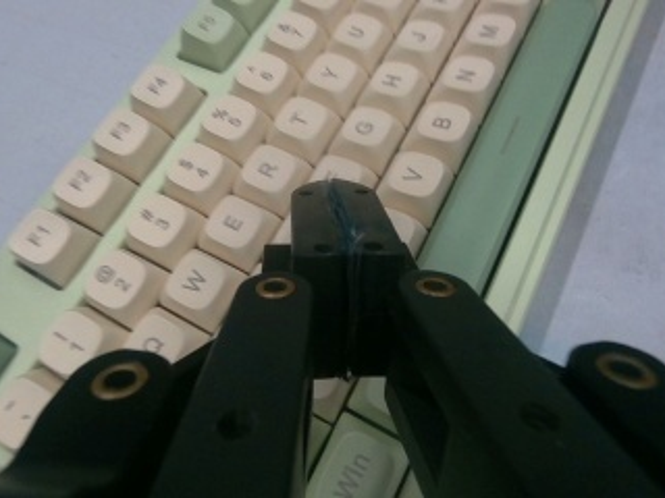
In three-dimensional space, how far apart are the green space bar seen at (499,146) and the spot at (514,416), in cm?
8.8 centimetres.
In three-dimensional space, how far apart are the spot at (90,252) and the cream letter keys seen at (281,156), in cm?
6.1 centimetres.
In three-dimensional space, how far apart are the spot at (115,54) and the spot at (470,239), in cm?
18.5 centimetres.
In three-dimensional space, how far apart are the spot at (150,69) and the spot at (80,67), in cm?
9.4 centimetres.
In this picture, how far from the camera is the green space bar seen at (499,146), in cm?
12.4 centimetres.
